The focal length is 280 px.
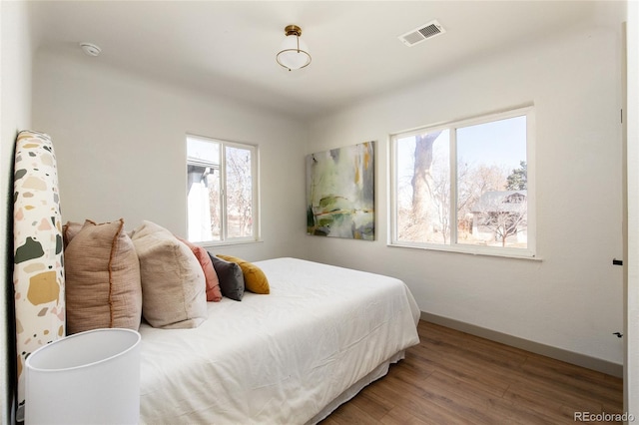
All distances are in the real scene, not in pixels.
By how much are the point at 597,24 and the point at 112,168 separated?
4.27 meters

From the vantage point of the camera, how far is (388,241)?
3.49m

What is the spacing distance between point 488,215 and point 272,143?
288 cm

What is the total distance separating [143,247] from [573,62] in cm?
331

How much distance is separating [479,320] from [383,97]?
8.79 feet

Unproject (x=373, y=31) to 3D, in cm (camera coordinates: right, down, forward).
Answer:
(43, -143, 224)

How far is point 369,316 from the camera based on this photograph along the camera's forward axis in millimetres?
1951

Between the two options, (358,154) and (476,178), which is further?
(358,154)

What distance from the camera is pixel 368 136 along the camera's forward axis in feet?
12.0

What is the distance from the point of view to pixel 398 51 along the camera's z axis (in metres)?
2.53

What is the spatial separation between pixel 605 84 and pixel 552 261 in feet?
4.58

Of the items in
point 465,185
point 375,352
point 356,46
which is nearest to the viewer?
point 375,352

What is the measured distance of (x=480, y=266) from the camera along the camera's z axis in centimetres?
274

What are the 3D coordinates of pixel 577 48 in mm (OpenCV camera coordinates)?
(2022, -1287, 2225)

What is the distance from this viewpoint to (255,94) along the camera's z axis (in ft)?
11.3

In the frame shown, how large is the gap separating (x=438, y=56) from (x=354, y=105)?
4.38 feet

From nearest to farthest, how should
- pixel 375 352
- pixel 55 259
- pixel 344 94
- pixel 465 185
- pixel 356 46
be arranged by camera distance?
pixel 55 259
pixel 375 352
pixel 356 46
pixel 465 185
pixel 344 94

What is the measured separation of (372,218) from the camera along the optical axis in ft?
11.8

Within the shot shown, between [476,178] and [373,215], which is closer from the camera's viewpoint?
[476,178]

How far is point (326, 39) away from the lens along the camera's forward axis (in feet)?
7.68

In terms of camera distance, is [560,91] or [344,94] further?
[344,94]

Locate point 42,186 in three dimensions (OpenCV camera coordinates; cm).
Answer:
(-99, -9, 102)

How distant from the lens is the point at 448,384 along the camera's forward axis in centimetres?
199
